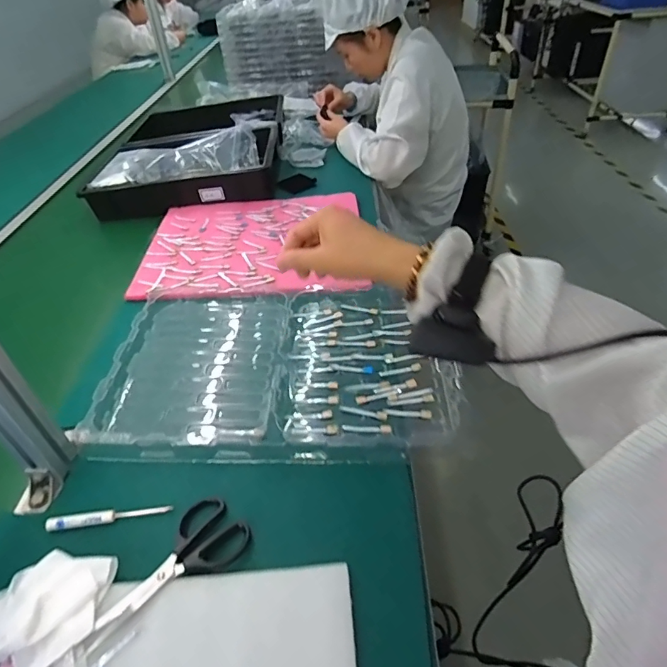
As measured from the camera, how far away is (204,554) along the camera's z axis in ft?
1.516

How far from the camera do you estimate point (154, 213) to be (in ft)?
3.430

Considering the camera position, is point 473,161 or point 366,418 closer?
point 366,418

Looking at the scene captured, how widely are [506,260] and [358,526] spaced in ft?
1.065

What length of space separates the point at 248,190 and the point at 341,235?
658 mm

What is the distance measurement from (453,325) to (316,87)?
1.464 metres

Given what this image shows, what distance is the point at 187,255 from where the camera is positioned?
863mm

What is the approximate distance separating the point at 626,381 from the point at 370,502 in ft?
0.963

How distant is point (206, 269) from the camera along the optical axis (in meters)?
0.830

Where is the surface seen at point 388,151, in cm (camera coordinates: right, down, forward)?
(13.1, -43.4, 108.3)

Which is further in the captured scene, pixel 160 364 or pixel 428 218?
pixel 428 218

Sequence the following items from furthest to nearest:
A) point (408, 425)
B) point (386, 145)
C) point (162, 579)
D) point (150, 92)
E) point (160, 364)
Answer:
point (150, 92)
point (386, 145)
point (160, 364)
point (408, 425)
point (162, 579)

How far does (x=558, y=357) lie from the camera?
373 millimetres

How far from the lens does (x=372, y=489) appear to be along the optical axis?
1.725ft

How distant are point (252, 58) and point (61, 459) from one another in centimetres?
149.1

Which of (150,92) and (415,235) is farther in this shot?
(150,92)

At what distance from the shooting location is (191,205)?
1022 mm

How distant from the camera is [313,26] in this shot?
4.912 ft

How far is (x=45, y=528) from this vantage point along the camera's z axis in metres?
0.487

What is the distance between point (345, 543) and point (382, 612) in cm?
7.3

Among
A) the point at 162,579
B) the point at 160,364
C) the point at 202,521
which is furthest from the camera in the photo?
the point at 160,364

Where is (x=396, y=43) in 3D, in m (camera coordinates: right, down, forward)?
(0.164, -0.756, 1.172)

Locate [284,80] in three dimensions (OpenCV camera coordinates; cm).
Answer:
(-17.1, -88.7, 157.6)
